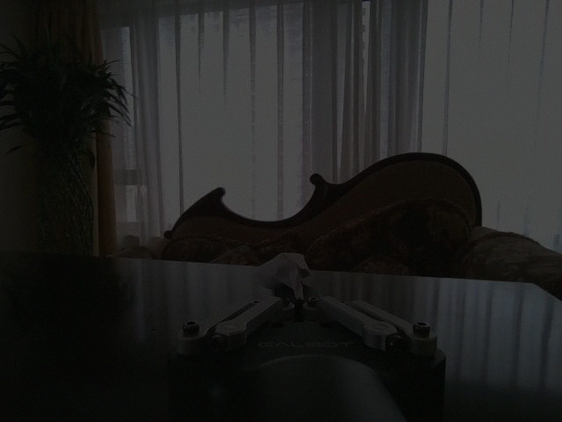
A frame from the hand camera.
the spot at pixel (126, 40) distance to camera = 2.57m.
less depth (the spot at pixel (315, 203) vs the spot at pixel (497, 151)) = The spot at pixel (315, 203).
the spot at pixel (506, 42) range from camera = 2.06m.
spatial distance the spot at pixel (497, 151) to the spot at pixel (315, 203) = 1.25m.
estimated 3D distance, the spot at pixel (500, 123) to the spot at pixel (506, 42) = 0.48m.
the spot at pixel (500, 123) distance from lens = 2.11m.
